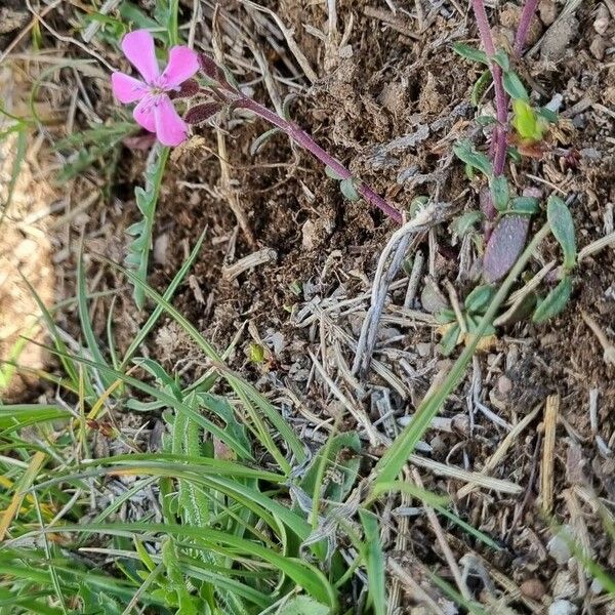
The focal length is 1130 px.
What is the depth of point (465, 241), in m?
0.16
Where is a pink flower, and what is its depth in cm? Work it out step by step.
Position in the image: (155, 86)
Endpoints: (141, 30), (168, 145)
Size in pixels = sqrt((168 - 141)^2 + (145 - 30)^2) = 118 px
Real size: about 1.6 cm
Distance from the camera = focal length * real size / size in pixels = 1130 * 1.6 / 118 = 15.3 cm
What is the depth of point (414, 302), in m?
0.16
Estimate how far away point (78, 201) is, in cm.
19.4
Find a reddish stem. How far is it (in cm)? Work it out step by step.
Position in the image: (318, 153)
Endpoints: (242, 97), (402, 218)
Size in pixels = sqrt((402 - 242)^2 + (218 - 97)^2) = 201 px
Real size: about 2.8 cm
Distance from the camera = focal length * real size / size in pixels = 1130 * 2.8 / 201 = 15.7 cm
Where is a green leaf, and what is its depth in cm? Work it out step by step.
Position in the image: (147, 220)
Endpoints: (136, 304), (157, 142)
Size in pixels = sqrt((157 - 136)^2 + (304 - 142)^2) = 163 px
Real size: about 2.6 cm
Distance from the camera = focal length * real size / size in pixels = 1130 * 2.6 / 163 = 18.0 cm
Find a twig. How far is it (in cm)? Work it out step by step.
Position in the image: (443, 542)
Endpoints: (412, 468), (467, 599)
Size in pixels = sqrt((467 - 412)^2 + (599 - 468)^2) = 142 px
Real size: about 1.9 cm
Distance from the camera = focal length * real size / size in pixels = 1130 * 1.9 / 142 = 15.1 cm
